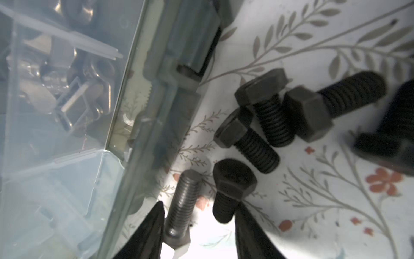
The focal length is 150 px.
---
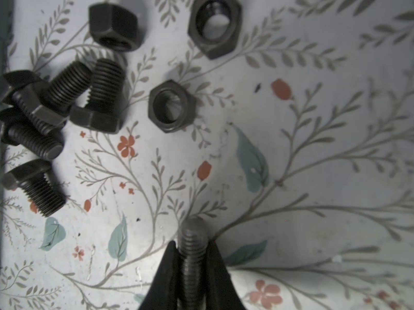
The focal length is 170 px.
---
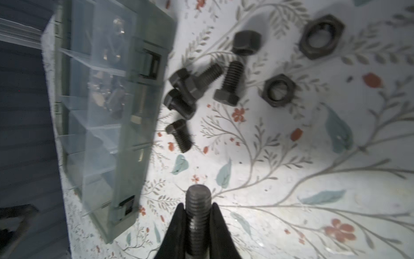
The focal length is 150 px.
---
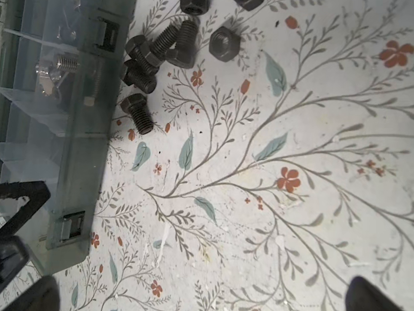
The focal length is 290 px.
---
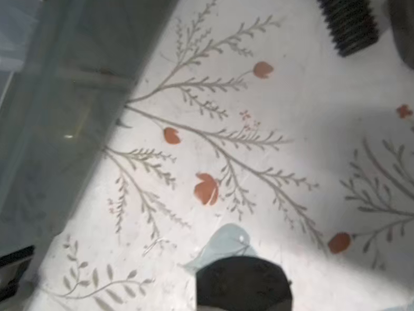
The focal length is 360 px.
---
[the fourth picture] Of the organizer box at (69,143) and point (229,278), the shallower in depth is point (229,278).
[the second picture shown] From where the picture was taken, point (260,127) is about 8.3 cm away.
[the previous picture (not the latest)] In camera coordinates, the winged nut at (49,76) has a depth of 29.4 cm.
